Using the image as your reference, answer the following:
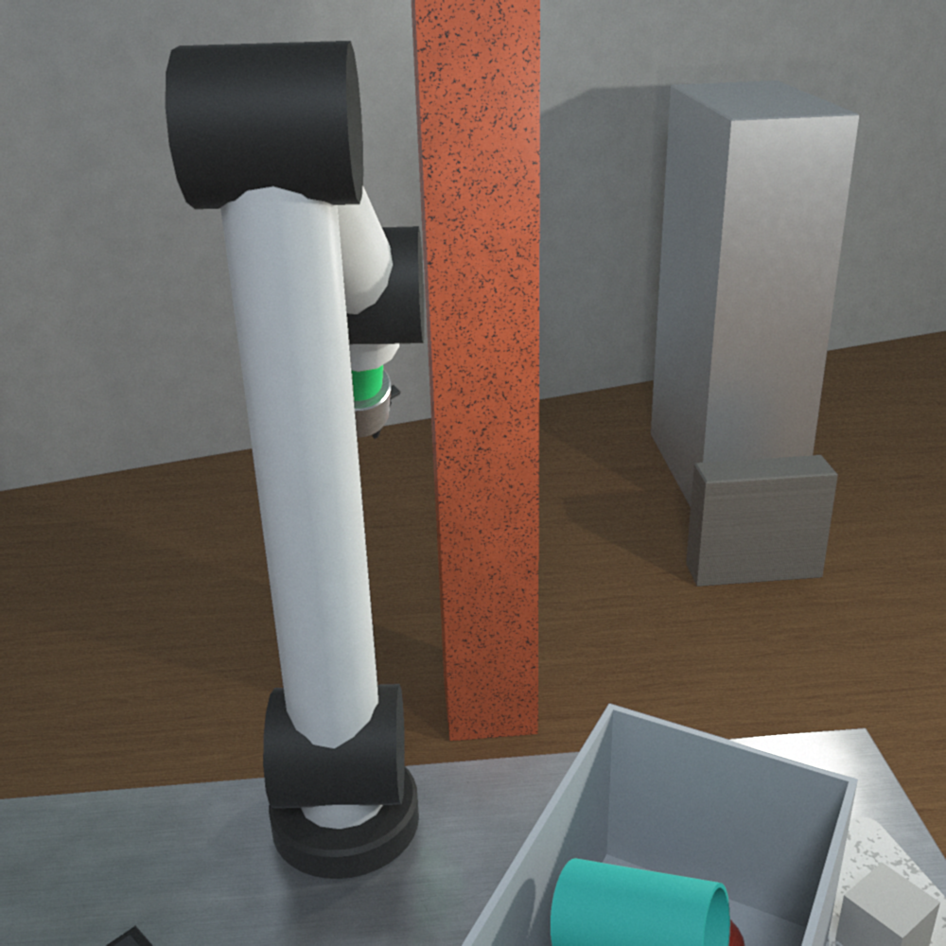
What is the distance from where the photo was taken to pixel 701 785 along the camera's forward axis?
0.875 meters

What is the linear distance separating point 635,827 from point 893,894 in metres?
0.211

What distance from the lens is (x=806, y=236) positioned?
2618 millimetres

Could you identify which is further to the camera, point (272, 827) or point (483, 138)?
point (483, 138)

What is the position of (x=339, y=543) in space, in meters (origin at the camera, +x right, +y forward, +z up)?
(-0.104, 0.832, -0.055)

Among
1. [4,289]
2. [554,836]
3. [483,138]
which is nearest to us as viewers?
[554,836]

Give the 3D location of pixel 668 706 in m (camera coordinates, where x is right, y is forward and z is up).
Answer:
(0.420, 2.297, -0.501)

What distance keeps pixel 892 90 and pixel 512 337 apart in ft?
8.388

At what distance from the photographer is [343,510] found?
0.825 meters

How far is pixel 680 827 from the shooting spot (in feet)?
2.973

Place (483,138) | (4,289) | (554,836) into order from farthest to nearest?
(4,289) → (483,138) → (554,836)

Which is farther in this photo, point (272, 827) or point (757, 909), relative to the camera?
point (272, 827)

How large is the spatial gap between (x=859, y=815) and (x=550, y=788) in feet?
0.951

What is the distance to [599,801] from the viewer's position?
2.962ft

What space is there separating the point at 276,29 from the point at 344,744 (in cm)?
253.1

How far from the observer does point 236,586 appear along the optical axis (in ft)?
9.030

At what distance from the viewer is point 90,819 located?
102.1 cm

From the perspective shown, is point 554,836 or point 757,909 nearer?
point 554,836

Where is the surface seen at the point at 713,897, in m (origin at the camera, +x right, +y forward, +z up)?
(0.168, 0.744, -0.295)

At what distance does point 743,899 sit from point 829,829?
0.123 metres

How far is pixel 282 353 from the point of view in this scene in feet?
2.473

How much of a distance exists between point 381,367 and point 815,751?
581 millimetres

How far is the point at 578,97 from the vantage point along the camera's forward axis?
3.313m
